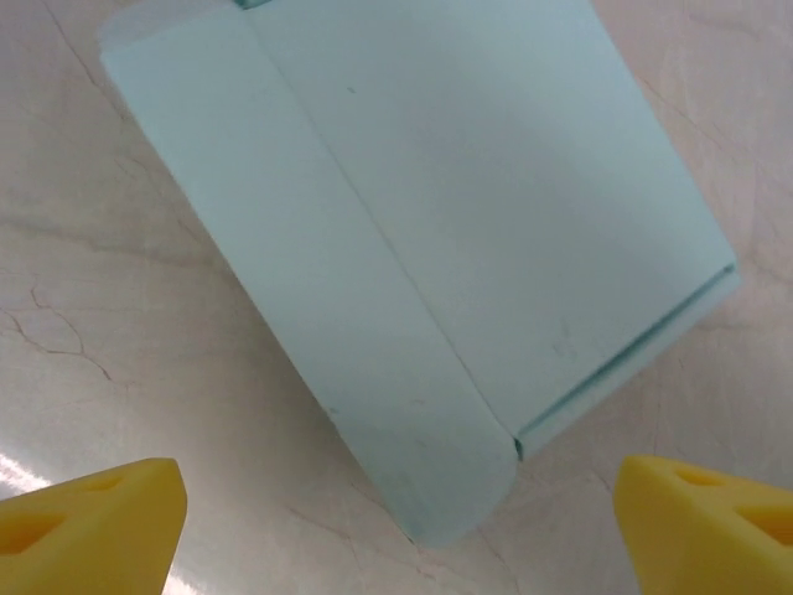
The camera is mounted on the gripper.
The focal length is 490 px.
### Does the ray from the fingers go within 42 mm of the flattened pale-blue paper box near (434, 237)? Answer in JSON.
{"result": true}

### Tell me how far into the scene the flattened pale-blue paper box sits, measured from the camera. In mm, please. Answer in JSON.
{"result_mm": 134}

